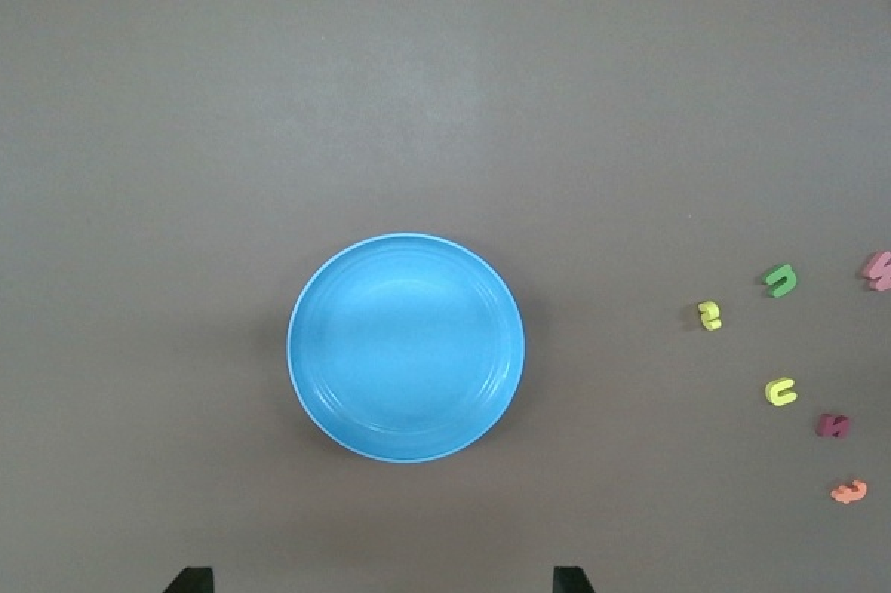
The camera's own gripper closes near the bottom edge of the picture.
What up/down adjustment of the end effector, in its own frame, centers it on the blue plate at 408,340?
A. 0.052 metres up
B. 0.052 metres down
A
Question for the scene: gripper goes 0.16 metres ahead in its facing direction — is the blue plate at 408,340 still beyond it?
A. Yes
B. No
A
